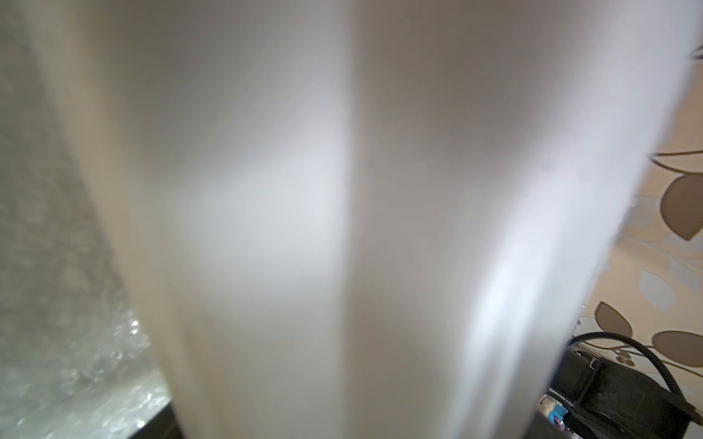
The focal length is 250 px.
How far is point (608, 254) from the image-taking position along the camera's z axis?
52.5cm

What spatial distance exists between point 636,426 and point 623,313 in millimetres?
362

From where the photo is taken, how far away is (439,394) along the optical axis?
7.2 centimetres

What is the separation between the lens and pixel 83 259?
0.230 ft

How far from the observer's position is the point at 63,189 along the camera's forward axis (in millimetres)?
64

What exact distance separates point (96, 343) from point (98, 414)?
0.026m

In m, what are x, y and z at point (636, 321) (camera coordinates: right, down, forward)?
(0.609, 0.206, 0.520)

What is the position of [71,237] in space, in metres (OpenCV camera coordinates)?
(-0.077, 0.005, 0.068)

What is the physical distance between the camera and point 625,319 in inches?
20.98

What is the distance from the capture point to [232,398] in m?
0.078

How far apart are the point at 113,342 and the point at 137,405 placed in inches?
1.44

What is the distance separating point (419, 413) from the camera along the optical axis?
0.074 meters

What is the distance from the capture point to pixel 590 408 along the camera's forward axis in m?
0.315

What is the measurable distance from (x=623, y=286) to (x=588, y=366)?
30.6cm

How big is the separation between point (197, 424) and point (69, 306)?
50 mm

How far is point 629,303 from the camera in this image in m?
0.521

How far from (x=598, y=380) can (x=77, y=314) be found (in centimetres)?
51.9

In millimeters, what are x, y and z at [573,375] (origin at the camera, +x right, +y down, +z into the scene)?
(315, 210, 345)
